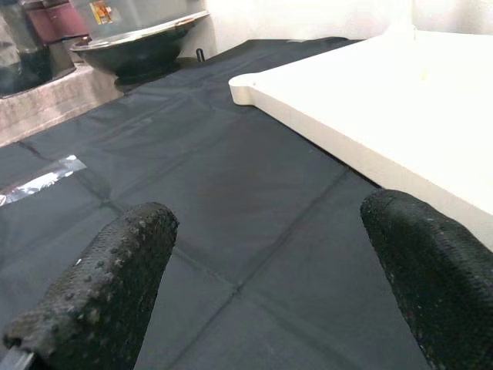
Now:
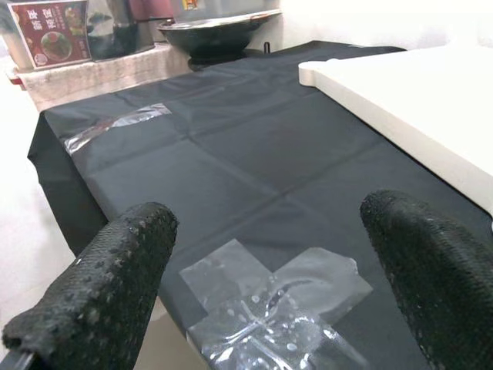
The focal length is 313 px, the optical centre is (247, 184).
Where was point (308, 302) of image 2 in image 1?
out of view
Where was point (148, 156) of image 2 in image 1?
[48, 250]
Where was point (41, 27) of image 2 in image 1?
out of view
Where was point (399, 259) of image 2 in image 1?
on the gripper
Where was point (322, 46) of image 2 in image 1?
[259, 46]
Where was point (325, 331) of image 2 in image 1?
out of view
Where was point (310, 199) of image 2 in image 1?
[269, 301]
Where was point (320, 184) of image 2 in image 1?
[280, 269]
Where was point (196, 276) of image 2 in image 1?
out of view
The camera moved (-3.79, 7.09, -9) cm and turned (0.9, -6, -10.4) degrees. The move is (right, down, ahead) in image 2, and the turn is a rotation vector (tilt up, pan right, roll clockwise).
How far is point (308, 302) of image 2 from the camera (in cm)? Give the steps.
Match in image 1: out of view, so can't triangulate
Estimated depth ≈ 19.7 cm
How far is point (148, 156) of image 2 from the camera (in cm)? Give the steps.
Match in image 1: (48, 250)
Lens distortion: small
Without the rotation = (48, 250) rotated by (-0.9, 6, 10.4) degrees = (82, 219)
Parallax in x = 82 - 148 = -66 px
Pixels from centre = 82 - 247 = -165 px
Depth = (focal length * move right - pixels from centre * move ahead) / parallax = (313 * (-3.79) - (-165) * (-9)) / (-66) = (-1186.27 - 1485) / (-66) = -2671.27 / (-66) = 40.5 cm
